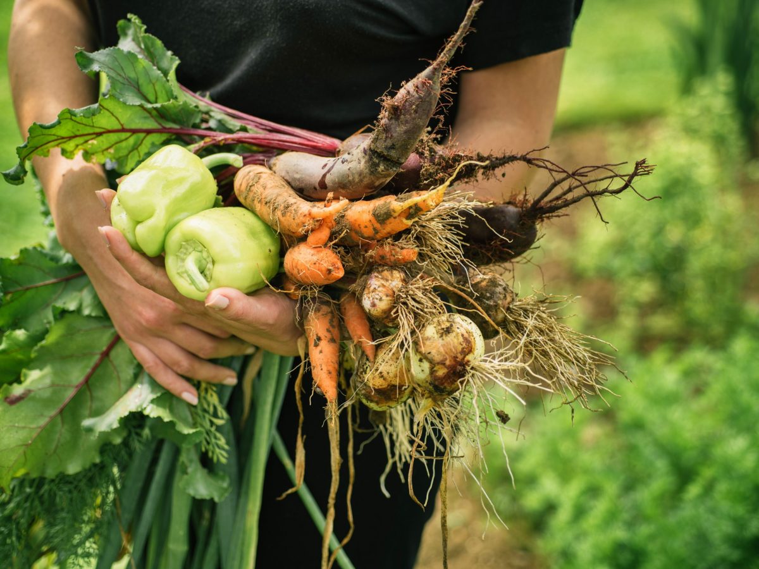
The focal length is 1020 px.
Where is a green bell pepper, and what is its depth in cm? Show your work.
Position in the image: (164, 194)
Edge pixels: (120, 231), (229, 153)
Size in pixels = √((229 − 120)² + (231 − 153)²) = 134 px
Actual size ≈ 9.4 cm
Depth = focal length × actual size / size in pixels = 1020 × 9.4 / 134 = 71.6 cm
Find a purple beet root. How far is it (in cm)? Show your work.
Position in the image: (498, 232)
Edge pixels: (464, 238), (536, 227)
Size in pixels = √((536 − 464)² + (238 − 227)²) = 73 px
Actual size ≈ 5.6 cm
Depth = focal length × actual size / size in pixels = 1020 × 5.6 / 73 = 78.2 cm
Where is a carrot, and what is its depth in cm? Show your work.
Position in the image: (281, 201)
Edge pixels: (234, 179), (322, 222)
Size in pixels = √((322 − 234)² + (222 − 179)²) = 98 px
Actual size ≈ 7.0 cm
Depth = focal length × actual size / size in pixels = 1020 × 7.0 / 98 = 72.9 cm
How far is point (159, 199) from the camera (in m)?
0.712
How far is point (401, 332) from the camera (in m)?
0.723
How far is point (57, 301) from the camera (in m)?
0.828
